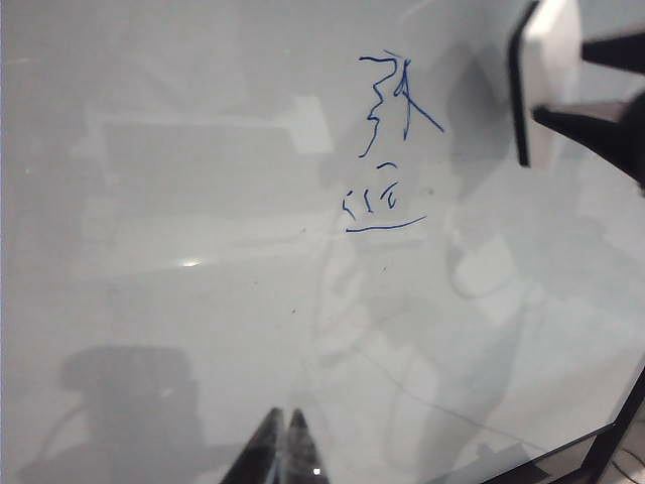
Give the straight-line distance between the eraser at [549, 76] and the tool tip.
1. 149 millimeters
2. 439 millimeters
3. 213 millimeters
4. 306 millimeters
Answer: 4
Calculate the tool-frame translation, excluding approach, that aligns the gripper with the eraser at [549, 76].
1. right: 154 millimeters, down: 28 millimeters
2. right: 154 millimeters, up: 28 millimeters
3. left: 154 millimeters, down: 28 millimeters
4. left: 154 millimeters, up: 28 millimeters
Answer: 2
